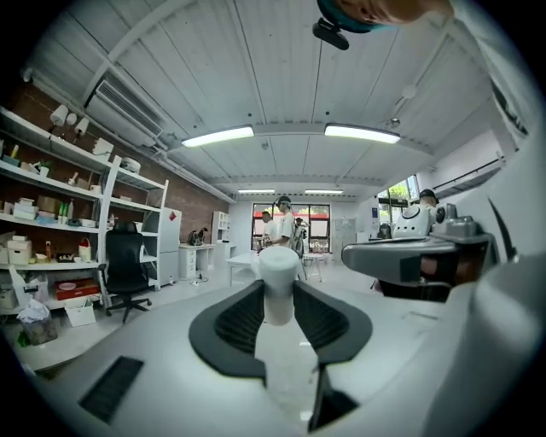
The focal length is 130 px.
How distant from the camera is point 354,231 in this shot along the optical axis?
184.18 inches

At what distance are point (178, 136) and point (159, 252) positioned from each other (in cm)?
219.3

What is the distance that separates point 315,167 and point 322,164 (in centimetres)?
22.7

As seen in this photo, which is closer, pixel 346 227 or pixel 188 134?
pixel 188 134

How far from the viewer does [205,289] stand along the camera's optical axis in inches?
86.20

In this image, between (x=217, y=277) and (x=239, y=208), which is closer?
(x=217, y=277)

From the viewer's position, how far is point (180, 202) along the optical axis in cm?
297.9

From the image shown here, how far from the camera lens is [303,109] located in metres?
1.510

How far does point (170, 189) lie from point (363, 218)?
21.725 feet

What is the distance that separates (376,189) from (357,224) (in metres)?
1.619

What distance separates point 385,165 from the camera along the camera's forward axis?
2511mm

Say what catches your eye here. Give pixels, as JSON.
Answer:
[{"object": "white cylinder", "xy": [278, 271]}, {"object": "black office chair", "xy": [124, 265]}]

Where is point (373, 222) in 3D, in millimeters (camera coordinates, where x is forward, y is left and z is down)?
(4689, -4043, 169)

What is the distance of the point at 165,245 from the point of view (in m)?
1.992

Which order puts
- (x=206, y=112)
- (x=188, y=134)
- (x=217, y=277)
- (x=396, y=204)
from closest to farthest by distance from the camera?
1. (x=206, y=112)
2. (x=188, y=134)
3. (x=217, y=277)
4. (x=396, y=204)

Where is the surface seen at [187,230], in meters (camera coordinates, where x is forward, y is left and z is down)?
(3.277, 2.561, 0.361)

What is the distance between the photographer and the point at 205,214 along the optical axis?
4.102 meters

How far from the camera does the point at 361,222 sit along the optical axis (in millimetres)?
4805
